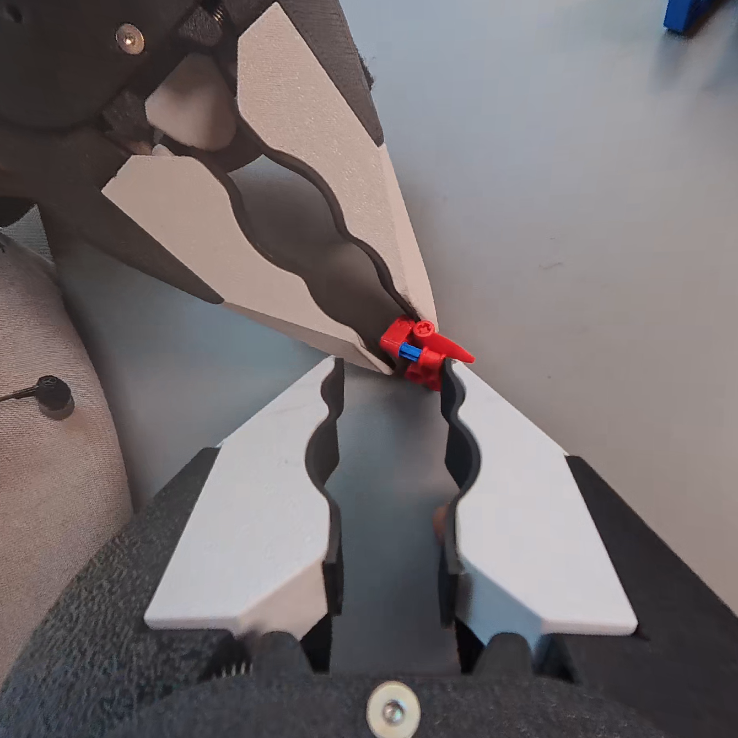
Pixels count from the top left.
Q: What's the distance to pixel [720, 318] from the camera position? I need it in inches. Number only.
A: 5.2
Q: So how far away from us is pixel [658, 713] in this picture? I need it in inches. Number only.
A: 1.9
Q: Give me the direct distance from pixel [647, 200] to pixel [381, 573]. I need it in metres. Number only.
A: 0.159
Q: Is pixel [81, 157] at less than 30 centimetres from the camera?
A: Yes.
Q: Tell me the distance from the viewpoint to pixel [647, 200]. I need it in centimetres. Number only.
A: 15.1
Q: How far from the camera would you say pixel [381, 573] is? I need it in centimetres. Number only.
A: 15.2
